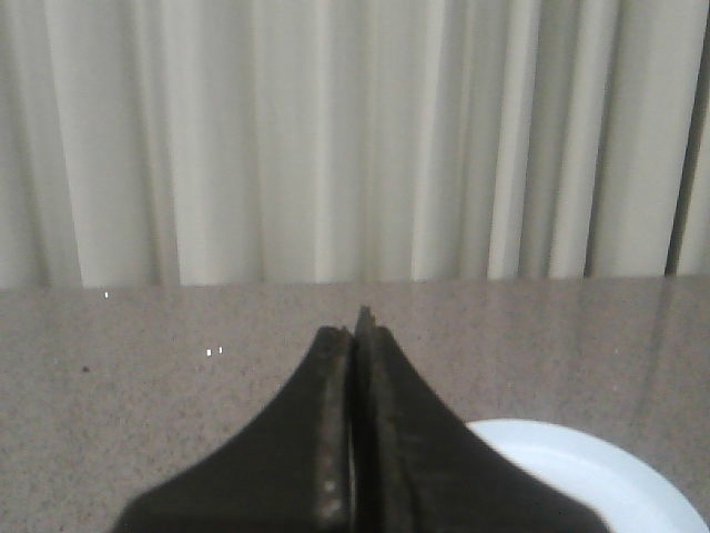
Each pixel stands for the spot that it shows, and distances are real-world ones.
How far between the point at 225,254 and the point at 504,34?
44.9 centimetres

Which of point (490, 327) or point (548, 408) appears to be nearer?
point (548, 408)

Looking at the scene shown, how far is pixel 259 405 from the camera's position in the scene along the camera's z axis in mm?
479

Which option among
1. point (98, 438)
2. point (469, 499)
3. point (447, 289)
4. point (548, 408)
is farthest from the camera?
point (447, 289)

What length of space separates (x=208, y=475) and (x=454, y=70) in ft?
2.184

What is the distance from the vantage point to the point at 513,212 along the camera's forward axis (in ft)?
2.388

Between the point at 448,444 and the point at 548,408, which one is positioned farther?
the point at 548,408

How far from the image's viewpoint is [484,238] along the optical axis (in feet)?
2.482

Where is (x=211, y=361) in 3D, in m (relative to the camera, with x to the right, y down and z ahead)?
(-0.146, 0.121, 0.551)

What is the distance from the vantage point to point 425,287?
0.731 metres

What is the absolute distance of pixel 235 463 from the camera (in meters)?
0.067

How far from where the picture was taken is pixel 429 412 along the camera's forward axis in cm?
8.3

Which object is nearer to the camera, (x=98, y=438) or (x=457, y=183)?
(x=98, y=438)

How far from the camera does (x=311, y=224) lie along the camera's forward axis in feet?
2.376

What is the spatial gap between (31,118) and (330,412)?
28.91 inches

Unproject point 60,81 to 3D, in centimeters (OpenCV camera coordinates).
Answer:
(-34.6, -18.8, 64.3)

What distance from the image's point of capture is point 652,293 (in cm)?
70.2

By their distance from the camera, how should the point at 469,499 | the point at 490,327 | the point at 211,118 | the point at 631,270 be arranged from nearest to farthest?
the point at 469,499
the point at 490,327
the point at 211,118
the point at 631,270

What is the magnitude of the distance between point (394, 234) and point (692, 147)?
409 millimetres

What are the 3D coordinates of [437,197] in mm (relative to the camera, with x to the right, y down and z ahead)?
(108, -59, 716)

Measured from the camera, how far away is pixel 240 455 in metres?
0.069

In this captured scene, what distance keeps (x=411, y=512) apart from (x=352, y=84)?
648 millimetres

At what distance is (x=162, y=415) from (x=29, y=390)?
0.142 metres
